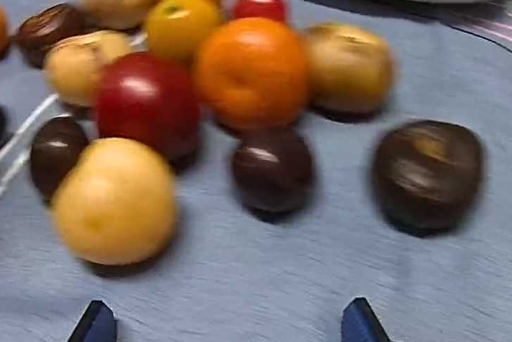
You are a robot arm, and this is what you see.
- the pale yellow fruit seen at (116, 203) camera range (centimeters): 12
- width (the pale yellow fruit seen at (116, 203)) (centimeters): 4
